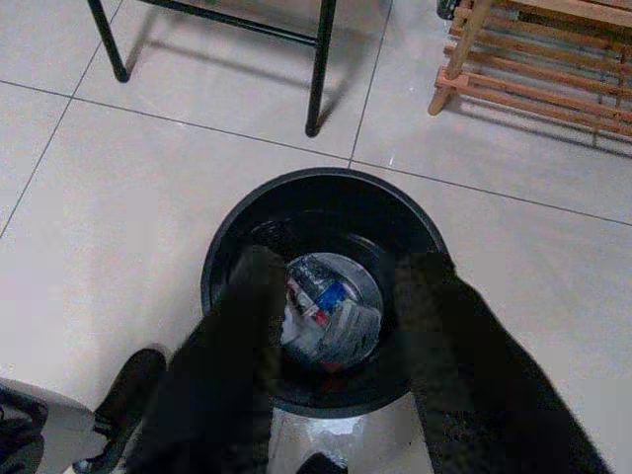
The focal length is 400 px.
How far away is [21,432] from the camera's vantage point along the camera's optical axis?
317 millimetres

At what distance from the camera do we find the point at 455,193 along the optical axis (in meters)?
0.69

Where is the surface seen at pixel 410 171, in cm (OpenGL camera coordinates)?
(16.9, 10.9, -69.9)

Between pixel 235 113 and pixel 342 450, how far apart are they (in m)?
0.59

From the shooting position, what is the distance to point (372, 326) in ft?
1.93

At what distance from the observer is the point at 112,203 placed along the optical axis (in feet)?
2.26

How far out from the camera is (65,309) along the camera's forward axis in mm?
636

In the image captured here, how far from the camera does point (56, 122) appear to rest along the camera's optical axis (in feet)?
2.44

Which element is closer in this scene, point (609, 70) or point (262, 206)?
point (262, 206)

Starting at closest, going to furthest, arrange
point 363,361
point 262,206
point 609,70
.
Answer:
point 262,206
point 363,361
point 609,70

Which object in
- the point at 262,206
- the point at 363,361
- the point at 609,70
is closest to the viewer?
the point at 262,206

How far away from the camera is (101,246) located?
66.6cm

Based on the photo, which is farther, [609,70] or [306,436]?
[609,70]

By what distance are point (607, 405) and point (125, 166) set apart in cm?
86.4

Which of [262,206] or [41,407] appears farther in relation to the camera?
[262,206]

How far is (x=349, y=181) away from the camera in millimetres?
427

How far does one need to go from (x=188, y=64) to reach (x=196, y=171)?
0.753 feet

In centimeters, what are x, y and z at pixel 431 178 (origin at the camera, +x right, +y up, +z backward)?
(20.5, 9.7, -69.5)

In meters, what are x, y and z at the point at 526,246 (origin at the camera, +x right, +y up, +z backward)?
(0.355, -0.021, -0.659)

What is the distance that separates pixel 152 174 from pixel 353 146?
0.36 meters

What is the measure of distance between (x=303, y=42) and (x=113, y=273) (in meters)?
0.47

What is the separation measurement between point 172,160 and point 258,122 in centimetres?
16.8

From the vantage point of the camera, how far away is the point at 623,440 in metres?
0.57
